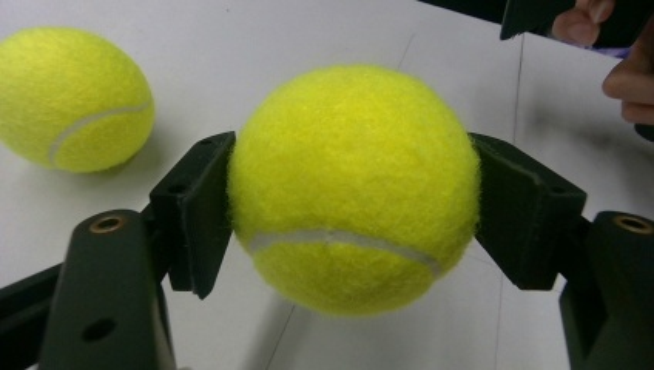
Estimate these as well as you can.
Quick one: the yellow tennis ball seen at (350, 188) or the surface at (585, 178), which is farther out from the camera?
The more distant is the surface at (585, 178).

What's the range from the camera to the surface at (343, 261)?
6.4 centimeters from the camera.

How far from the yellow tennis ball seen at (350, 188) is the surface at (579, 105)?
I get 28.4 centimeters.

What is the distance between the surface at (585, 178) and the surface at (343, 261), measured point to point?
roughly 22.8 centimeters

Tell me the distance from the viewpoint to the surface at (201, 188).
Maybe 7.8 centimeters.

